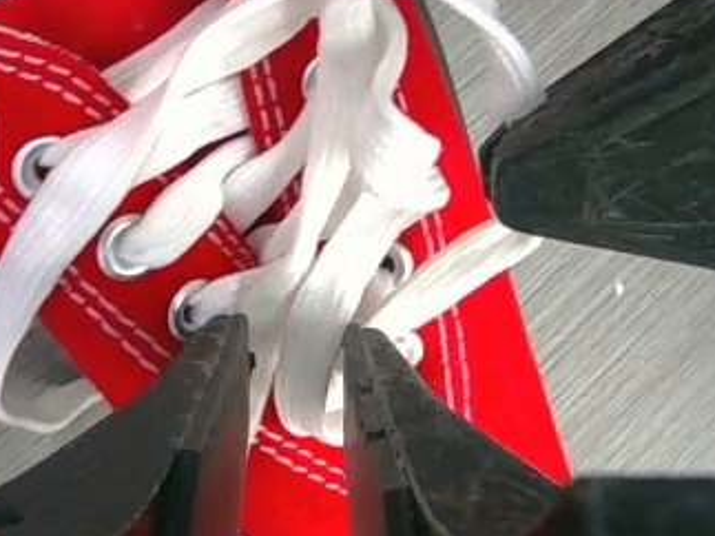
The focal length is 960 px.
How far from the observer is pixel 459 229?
158 millimetres

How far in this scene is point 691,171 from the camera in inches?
4.25

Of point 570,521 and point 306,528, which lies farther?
point 306,528

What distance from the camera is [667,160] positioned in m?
0.108

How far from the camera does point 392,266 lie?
15.0 centimetres

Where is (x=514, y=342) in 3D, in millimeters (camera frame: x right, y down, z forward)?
(27, 13, 170)

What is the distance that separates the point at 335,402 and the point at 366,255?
0.084 ft

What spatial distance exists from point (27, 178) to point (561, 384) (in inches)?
6.45

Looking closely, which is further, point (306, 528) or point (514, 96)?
point (306, 528)

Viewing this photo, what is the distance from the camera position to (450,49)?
0.672 feet

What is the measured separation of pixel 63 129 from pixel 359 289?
4.8 centimetres

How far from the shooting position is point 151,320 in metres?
0.143

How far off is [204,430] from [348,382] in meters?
0.027

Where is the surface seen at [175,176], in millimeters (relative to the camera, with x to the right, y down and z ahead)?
(-27, -14, 139)

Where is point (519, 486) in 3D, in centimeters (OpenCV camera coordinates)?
(1.4, 1.9, 8.5)

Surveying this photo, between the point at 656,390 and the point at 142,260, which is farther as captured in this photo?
the point at 656,390

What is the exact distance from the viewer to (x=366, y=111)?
0.432 feet

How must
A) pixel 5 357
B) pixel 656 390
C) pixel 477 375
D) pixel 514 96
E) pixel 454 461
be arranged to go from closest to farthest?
1. pixel 454 461
2. pixel 514 96
3. pixel 5 357
4. pixel 477 375
5. pixel 656 390

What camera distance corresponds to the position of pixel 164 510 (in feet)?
0.253

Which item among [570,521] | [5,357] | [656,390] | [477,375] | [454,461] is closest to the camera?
[570,521]

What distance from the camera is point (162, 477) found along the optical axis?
0.280ft

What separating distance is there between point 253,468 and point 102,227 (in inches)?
1.97

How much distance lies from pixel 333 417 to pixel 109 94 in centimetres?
6.1
